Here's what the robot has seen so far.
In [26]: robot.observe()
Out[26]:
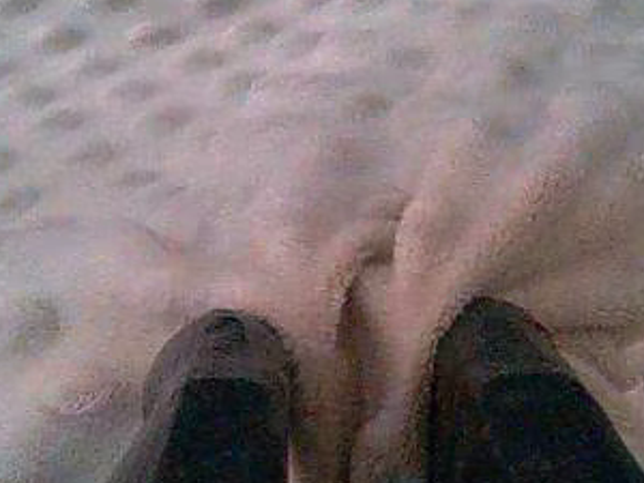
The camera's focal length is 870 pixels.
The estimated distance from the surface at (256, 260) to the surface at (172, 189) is 4.4 centimetres.
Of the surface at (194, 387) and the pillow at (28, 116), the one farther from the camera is the pillow at (28, 116).
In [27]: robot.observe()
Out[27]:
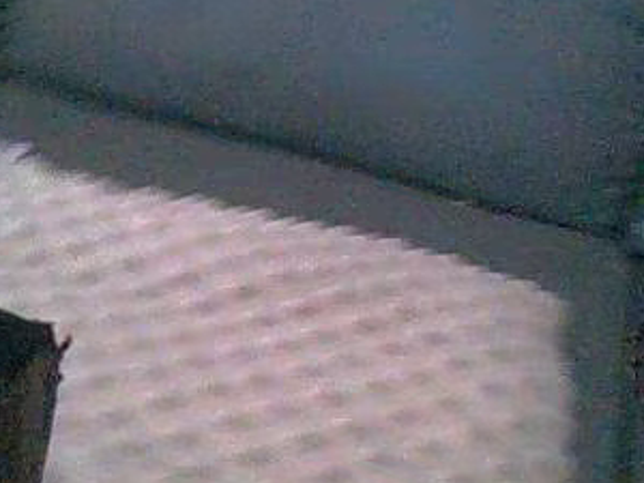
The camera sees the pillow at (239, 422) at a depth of 31.7 centimetres.
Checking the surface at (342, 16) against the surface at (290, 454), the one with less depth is the surface at (290, 454).
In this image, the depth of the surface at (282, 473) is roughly 29.6 centimetres.
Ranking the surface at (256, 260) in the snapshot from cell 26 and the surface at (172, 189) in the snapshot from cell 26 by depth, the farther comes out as the surface at (172, 189) in the snapshot from cell 26.
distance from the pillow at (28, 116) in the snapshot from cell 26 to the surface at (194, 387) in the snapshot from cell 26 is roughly 12.7 centimetres
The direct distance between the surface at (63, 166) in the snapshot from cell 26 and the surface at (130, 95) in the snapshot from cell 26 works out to 2.6 centimetres.
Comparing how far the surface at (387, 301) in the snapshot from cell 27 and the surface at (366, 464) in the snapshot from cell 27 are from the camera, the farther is the surface at (387, 301) in the snapshot from cell 27.
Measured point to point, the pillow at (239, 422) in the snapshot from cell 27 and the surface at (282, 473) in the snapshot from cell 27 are 3.1 centimetres apart.
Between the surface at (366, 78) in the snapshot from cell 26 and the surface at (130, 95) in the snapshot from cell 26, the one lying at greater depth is the surface at (130, 95) in the snapshot from cell 26.
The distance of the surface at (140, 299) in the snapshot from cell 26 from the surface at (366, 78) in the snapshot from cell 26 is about 6.6 centimetres.
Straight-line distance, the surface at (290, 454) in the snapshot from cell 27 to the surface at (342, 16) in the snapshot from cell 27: 40.7 centimetres.
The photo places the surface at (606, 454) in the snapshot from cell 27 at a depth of 41.8 centimetres.
